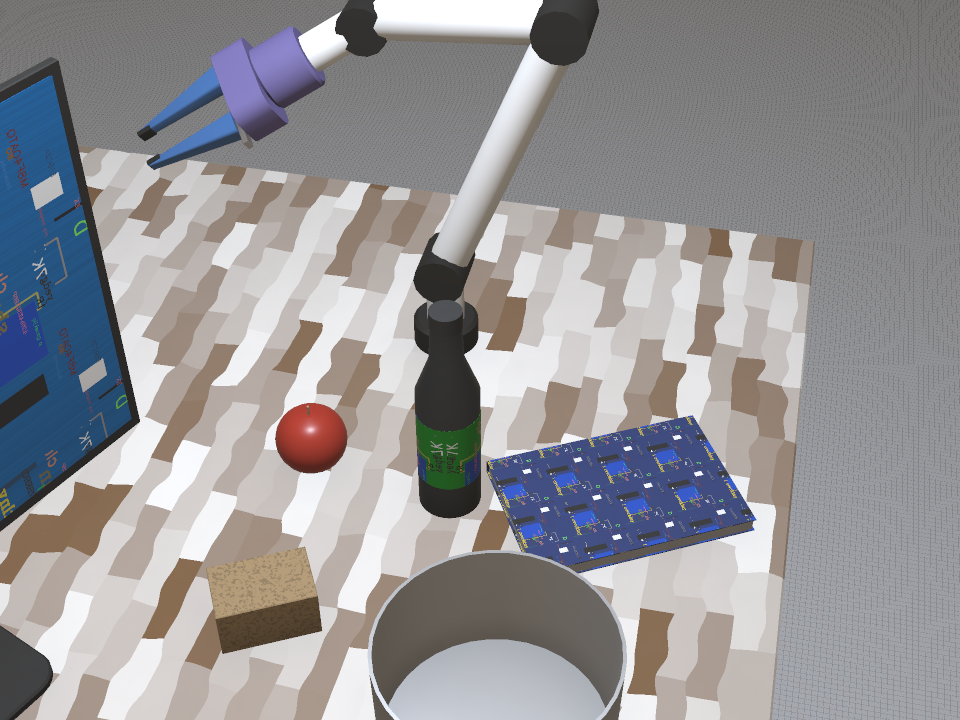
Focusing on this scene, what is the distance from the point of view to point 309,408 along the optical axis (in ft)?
4.485

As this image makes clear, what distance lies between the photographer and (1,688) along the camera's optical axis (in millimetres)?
1189

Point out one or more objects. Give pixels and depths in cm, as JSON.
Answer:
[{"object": "book", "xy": [619, 496], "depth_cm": 134.5}]

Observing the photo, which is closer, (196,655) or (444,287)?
(196,655)

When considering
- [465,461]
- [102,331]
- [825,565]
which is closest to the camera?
[102,331]

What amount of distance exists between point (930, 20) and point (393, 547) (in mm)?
2799

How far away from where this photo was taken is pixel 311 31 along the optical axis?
141.3 centimetres

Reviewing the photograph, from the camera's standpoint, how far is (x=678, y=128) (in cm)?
322.6

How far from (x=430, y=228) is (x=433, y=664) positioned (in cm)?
63.9

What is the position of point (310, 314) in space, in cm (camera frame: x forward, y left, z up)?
(157.4, 18.9, 5.1)

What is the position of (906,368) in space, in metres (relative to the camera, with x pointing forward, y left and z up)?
(2.606, -0.787, -0.016)

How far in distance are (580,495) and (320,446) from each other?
0.253m

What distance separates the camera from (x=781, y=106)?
3.296 m

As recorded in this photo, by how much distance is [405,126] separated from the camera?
323.7cm

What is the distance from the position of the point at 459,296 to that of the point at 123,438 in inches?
14.58

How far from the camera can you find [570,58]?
125.1 cm

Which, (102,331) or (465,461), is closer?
(102,331)

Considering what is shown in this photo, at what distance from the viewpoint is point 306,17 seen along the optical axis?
11.911 feet
